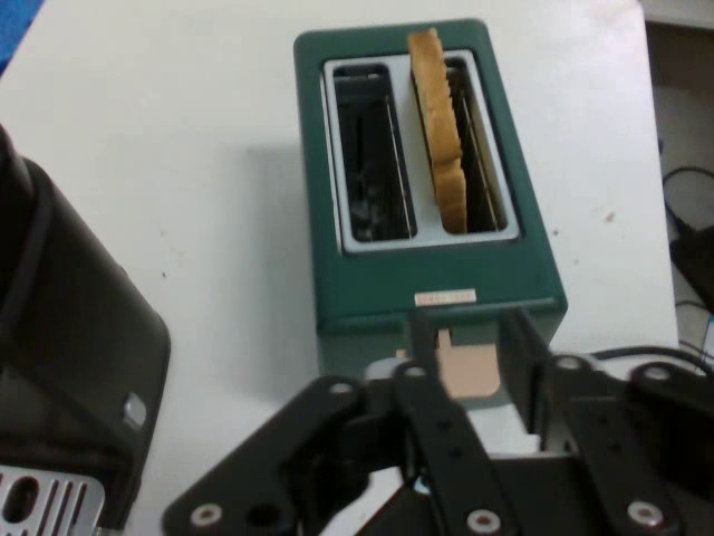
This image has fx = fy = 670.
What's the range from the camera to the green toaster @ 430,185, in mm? Around 367 mm.
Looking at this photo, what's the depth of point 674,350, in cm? Point 674,350 sits about 47.9 cm away.
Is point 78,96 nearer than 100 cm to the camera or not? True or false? True.
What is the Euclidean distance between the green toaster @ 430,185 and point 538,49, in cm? 34.7 cm
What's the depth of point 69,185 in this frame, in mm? Depth: 569 mm.
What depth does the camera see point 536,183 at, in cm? Looks like 56.4 cm.
